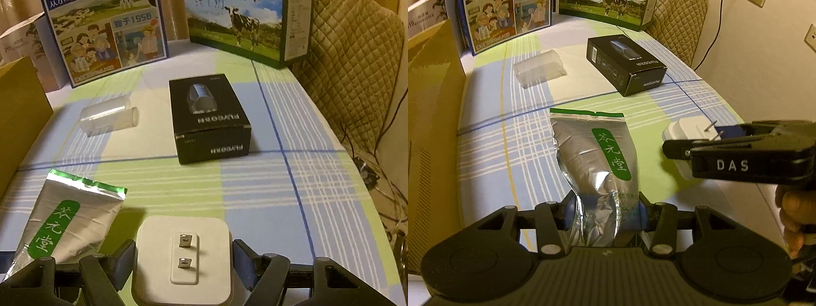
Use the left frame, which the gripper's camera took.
Q1. Could a parallel gripper set to 4cm close around the black product box at 207,118? Reply YES or NO.
A1. NO

Q2. How much distance separates the camera from the white plug adapter at 184,250, in cm? Round it.
A2. 12cm

